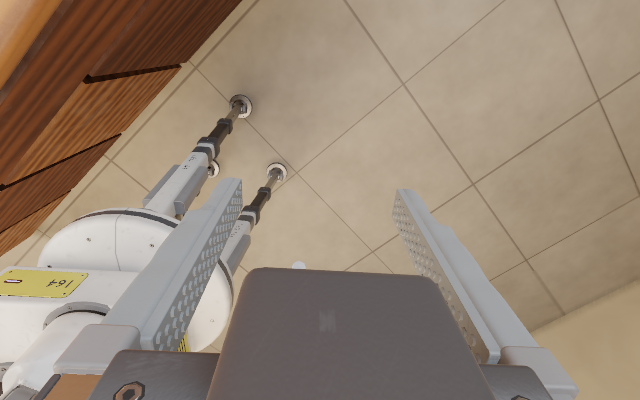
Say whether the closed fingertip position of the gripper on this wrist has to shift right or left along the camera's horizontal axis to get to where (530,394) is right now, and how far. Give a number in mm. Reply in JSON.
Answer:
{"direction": "right", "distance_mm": 39}

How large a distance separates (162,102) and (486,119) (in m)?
1.39

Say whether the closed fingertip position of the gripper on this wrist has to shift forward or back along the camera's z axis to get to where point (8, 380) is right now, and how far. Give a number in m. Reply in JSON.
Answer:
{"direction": "forward", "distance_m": 0.212}

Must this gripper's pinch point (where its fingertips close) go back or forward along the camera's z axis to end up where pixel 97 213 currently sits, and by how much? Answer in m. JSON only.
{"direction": "forward", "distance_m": 0.351}

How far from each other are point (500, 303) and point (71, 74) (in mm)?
809

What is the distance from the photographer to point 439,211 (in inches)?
62.01

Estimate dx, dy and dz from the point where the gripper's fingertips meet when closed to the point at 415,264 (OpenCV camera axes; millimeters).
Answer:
(40, 28, -39)

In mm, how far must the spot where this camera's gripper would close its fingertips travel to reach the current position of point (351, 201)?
1384

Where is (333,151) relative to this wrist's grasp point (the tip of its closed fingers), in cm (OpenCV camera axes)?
(6.2, -21.9, 126.0)

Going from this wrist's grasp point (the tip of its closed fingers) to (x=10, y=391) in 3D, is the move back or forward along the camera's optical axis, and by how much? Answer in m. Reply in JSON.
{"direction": "forward", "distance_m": 0.185}

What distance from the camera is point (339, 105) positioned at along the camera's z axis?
4.392 feet

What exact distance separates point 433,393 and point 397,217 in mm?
130

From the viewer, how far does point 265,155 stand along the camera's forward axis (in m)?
1.43

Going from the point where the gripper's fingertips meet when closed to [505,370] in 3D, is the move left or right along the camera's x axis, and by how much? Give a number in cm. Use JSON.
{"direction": "right", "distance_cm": 3.7}

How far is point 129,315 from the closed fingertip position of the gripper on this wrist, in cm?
10.6

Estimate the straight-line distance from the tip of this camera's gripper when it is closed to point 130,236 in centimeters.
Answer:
45.4

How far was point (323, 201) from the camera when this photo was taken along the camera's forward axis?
1.54 m

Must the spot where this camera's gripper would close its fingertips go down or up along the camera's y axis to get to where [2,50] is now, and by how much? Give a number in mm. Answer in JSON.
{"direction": "up", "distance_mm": 211}

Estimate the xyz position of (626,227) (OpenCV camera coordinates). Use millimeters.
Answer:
(1591, 143, 1631)

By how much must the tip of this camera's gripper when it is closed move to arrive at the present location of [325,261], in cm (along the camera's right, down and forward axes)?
(3.0, 33.5, 153.7)
